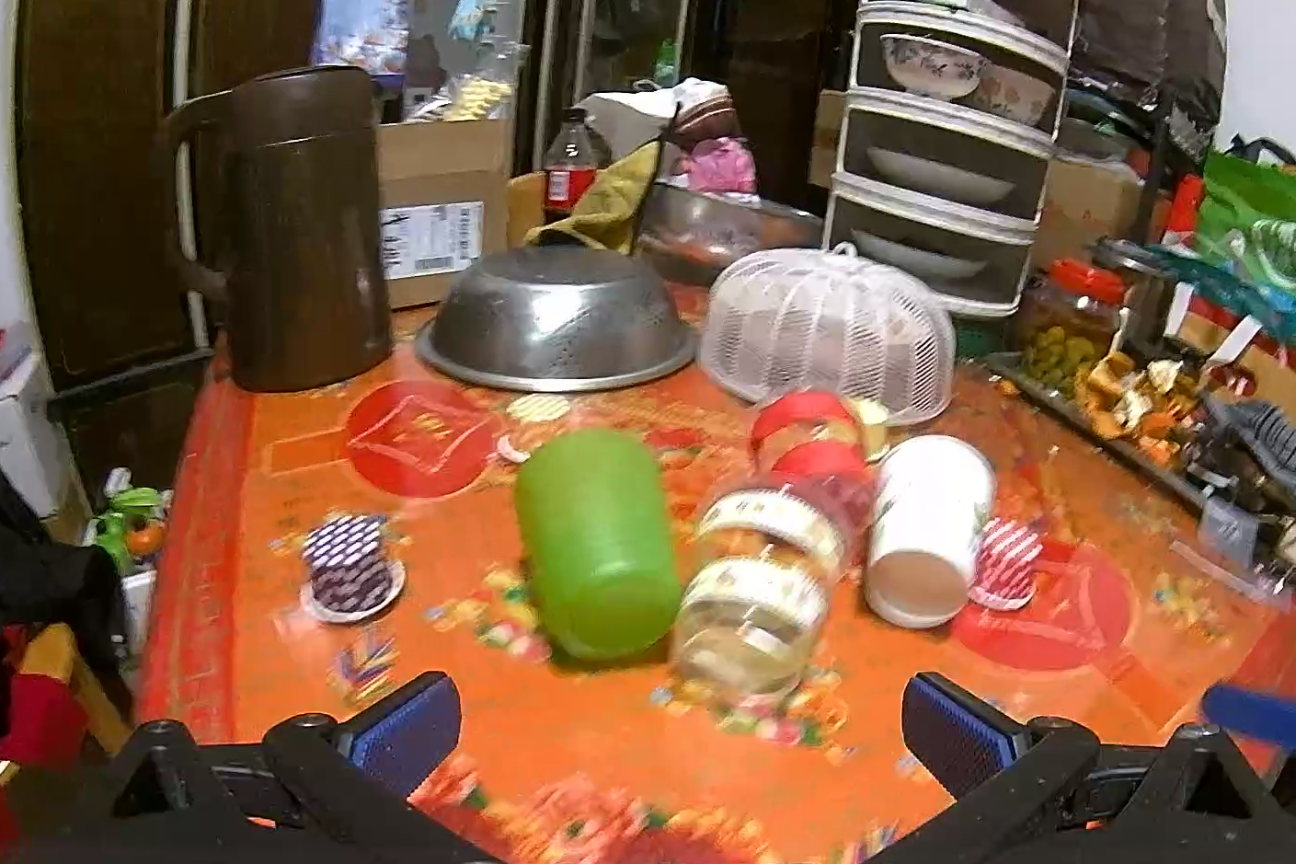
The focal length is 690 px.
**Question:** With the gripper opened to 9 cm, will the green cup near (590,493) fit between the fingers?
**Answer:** Yes

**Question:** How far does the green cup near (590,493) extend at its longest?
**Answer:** About 10.0 cm

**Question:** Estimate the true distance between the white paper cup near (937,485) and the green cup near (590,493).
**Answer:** About 17.0 cm

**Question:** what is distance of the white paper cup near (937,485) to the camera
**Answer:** About 32.3 cm

